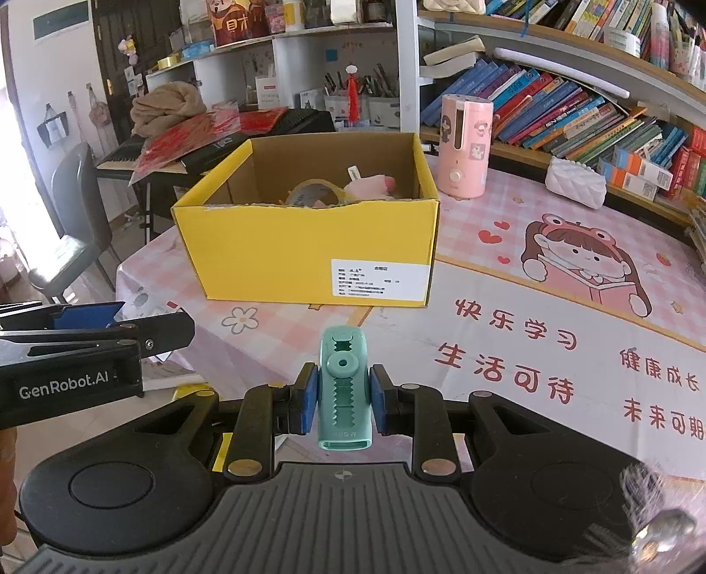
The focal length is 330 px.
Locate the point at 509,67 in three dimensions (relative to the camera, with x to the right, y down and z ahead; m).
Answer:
(0.358, -0.484, 0.514)

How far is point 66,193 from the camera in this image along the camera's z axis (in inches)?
41.00

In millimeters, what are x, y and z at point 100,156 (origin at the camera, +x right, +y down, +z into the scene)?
(-1784, -1014, 1799)

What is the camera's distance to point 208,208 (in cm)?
26.2

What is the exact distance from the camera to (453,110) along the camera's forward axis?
40.5 centimetres

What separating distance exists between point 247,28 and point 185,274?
0.829 m

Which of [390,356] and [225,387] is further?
[225,387]

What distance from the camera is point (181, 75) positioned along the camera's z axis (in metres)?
1.030

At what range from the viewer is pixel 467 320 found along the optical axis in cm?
29.8

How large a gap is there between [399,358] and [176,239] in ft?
1.219

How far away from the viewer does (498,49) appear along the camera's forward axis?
0.455 meters

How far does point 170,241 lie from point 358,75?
0.789m

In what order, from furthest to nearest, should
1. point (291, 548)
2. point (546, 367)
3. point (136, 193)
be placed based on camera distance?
point (136, 193) → point (546, 367) → point (291, 548)

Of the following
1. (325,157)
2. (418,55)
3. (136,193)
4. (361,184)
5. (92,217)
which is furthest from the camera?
(136,193)

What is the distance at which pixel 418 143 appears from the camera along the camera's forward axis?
0.355m

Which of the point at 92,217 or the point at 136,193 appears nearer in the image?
the point at 92,217

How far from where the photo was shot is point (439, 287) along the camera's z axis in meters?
0.337

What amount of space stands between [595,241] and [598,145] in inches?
11.44

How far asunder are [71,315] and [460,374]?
285 millimetres

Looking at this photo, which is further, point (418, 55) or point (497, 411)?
point (418, 55)

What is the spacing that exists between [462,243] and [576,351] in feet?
0.641

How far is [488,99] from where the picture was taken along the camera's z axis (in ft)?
1.872

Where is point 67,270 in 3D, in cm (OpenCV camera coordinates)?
(-113.6, -9.6, 101.4)
